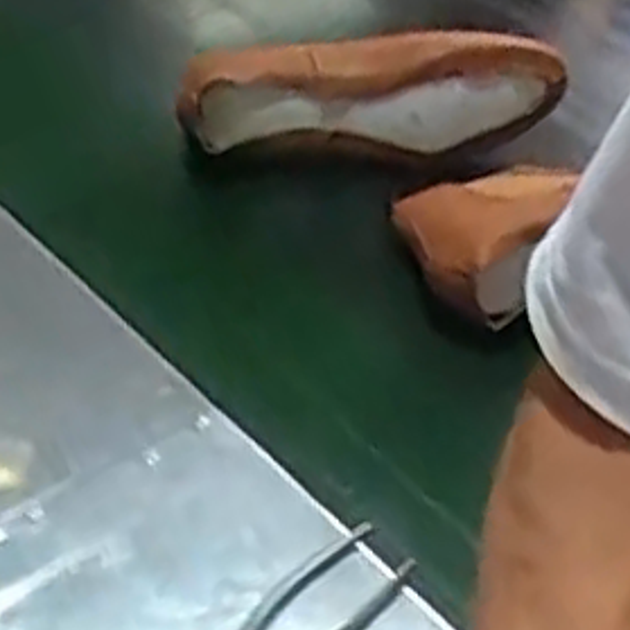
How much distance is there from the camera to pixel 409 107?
1045 mm

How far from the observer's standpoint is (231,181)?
1024mm

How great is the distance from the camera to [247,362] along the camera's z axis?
915 millimetres

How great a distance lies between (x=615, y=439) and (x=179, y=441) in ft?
1.424

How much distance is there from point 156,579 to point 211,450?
99 mm

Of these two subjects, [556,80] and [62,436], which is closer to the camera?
[62,436]

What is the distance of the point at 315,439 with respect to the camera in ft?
2.771

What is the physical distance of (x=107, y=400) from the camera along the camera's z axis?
834 millimetres

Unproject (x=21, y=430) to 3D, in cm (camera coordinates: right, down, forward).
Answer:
(-17.0, 6.7, 81.3)

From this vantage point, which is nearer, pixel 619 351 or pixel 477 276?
pixel 619 351

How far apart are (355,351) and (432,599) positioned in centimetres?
21.7

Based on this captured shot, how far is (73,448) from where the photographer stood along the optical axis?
0.803 meters

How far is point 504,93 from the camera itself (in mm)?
1054

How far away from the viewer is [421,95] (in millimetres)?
1041

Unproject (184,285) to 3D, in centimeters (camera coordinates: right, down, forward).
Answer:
(-9.1, -2.1, 96.1)

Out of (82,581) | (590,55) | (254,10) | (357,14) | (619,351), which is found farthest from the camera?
(357,14)

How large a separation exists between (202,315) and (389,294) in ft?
0.432

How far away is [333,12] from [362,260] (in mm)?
1909

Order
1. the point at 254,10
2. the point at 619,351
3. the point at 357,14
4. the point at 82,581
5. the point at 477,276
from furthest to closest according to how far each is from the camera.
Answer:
1. the point at 357,14
2. the point at 254,10
3. the point at 477,276
4. the point at 82,581
5. the point at 619,351

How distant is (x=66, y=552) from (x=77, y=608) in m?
0.039

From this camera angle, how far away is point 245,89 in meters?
1.022

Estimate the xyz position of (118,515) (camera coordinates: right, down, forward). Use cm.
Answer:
(-10.9, 11.1, 77.4)

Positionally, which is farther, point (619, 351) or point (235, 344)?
point (235, 344)
